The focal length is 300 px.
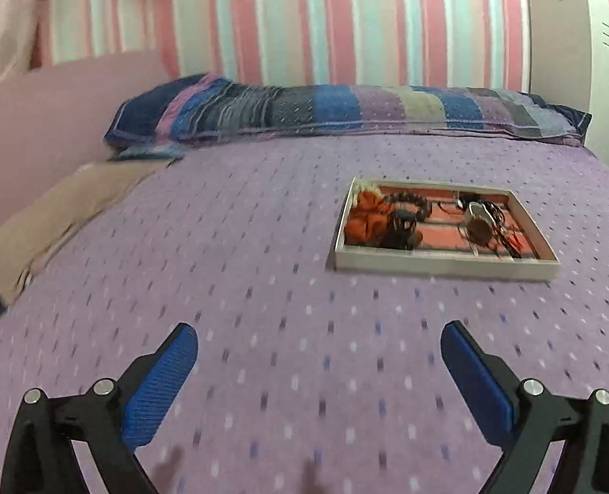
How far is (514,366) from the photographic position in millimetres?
234

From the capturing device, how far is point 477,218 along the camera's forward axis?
0.399 metres

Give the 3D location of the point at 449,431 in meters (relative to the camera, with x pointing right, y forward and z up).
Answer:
(0.123, 0.197, -0.162)

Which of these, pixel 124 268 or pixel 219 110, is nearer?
pixel 124 268

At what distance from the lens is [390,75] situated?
142.3 centimetres

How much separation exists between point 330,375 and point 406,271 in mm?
181

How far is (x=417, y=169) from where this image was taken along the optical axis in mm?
680

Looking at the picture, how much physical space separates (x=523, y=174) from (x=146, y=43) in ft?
6.971

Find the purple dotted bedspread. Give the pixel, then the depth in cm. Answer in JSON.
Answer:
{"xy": [231, 273], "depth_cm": 41.7}

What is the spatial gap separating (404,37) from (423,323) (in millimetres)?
1642

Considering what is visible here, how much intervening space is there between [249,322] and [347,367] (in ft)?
0.420

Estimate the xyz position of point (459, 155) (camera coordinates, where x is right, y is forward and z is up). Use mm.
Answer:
(470, 782, 278)

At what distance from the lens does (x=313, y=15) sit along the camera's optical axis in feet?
4.180

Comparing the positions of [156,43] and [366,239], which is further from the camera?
[156,43]

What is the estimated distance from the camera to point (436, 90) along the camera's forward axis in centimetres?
114.5

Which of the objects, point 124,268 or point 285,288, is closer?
point 285,288

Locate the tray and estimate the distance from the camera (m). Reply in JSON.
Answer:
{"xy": [442, 268], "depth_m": 0.359}

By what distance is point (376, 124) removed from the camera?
98.3 cm

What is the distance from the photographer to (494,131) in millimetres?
935
